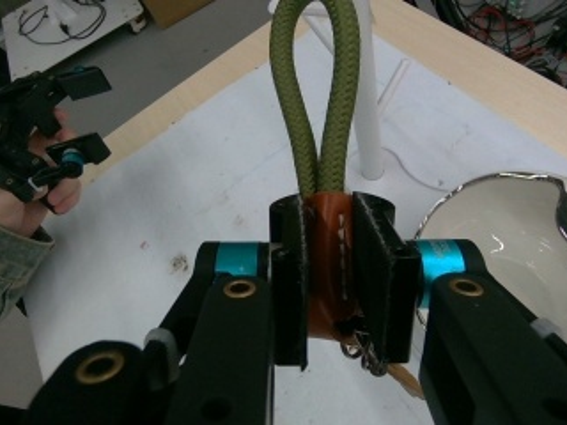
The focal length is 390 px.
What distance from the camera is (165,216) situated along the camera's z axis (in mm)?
420

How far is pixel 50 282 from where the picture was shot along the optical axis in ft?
1.386

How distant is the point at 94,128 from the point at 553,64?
1577 mm

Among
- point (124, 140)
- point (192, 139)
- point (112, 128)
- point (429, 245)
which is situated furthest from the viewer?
point (112, 128)

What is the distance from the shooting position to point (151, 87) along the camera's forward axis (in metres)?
1.515

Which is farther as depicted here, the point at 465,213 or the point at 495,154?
the point at 495,154

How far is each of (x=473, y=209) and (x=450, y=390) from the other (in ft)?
0.737

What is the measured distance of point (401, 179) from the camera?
0.351 m

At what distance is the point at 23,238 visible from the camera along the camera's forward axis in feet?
1.147

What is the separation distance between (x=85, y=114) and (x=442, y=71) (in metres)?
1.504

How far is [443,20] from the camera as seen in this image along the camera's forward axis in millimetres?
1235

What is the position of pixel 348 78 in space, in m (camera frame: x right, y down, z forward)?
(0.018, -0.037, 0.106)

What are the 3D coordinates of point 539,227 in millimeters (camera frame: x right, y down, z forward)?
(168, 10, 249)

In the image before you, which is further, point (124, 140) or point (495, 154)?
point (124, 140)

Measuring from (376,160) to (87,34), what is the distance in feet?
5.826

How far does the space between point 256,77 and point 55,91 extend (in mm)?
227

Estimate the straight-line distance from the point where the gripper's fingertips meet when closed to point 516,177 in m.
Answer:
0.175

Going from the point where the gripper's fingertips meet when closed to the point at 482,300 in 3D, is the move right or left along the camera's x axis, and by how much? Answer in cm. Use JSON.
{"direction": "right", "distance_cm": 2.4}

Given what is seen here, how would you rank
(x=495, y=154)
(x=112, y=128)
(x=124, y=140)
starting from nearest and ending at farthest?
(x=495, y=154)
(x=124, y=140)
(x=112, y=128)

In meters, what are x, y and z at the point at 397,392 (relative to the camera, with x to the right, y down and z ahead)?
(0.086, 0.135, 0.286)

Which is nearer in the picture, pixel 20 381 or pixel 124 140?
pixel 124 140

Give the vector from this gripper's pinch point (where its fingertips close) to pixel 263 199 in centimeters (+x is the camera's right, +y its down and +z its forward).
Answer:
(-3.1, -2.0, 28.4)

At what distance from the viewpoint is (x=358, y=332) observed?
0.098 meters

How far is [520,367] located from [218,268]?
0.057 meters

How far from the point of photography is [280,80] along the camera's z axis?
11.9cm

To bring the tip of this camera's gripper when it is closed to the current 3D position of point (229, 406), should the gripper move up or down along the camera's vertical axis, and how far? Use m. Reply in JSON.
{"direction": "down", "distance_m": 0.017}

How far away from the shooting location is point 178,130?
1.562 ft
